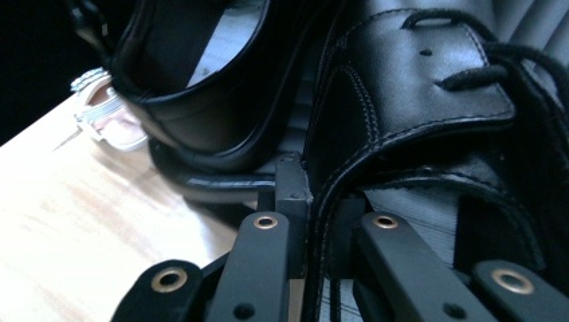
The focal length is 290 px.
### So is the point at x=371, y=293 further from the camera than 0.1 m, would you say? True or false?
false

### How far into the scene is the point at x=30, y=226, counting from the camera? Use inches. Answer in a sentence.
The camera is separated from the point at x=30, y=226 by 12.4 in.

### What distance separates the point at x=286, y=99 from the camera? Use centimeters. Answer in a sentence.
The z-distance from the camera to the point at x=286, y=99 is 19.5 cm.

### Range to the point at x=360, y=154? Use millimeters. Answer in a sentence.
The point at x=360, y=154 sits 77 mm from the camera.

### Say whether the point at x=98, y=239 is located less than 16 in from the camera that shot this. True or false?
true

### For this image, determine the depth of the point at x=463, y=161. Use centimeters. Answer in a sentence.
The point at x=463, y=161 sits 7.5 cm from the camera.

